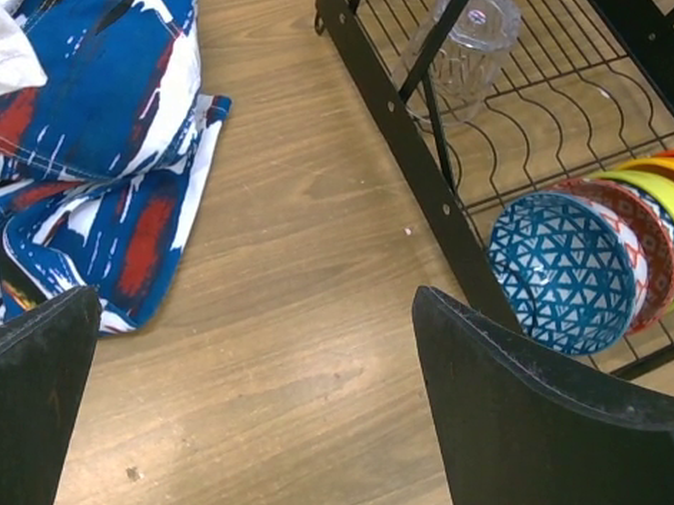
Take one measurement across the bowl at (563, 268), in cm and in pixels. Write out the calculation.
True span ≈ 11.5 cm
Edge pixels: (526, 194), (603, 348)
Apparent span = √((603 - 526)² + (348 - 194)²) = 172 px
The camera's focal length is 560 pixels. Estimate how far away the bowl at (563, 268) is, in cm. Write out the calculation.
Distance = focal length · true span / apparent span = 560 · 11.5 / 172 = 37.4 cm
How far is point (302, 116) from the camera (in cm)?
50.2
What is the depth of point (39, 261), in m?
0.363
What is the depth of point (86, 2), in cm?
40.6
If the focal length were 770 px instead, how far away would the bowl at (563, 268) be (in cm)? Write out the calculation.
Distance = focal length · true span / apparent span = 770 · 11.5 / 172 = 51.5 cm
